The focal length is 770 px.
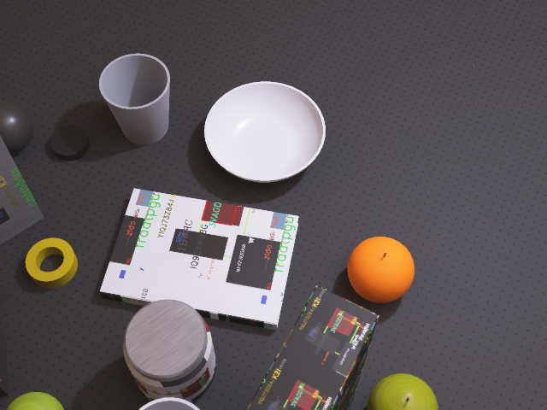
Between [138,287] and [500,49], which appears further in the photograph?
[500,49]

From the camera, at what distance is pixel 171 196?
92.1 centimetres

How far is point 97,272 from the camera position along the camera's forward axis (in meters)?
0.892

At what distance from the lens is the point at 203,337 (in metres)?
0.752

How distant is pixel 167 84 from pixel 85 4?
0.276 meters

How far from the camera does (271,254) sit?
88.2 cm

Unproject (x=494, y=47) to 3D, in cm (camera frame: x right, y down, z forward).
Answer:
(30.4, -21.7, 106.1)

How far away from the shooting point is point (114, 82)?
0.946 meters

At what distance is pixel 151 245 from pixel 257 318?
15.2cm

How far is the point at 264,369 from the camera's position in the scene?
0.834 metres

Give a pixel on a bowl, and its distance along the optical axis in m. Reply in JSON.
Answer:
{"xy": [265, 131], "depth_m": 0.986}

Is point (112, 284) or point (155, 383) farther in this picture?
point (112, 284)

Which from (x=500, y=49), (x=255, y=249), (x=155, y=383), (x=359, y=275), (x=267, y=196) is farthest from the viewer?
(x=500, y=49)

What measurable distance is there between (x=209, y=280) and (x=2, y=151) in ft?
0.855

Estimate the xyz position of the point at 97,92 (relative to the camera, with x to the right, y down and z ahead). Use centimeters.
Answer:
(-23.3, -14.9, 102.3)

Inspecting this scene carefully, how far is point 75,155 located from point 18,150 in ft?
0.228

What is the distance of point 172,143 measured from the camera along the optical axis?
0.982m

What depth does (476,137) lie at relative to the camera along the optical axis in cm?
98.6
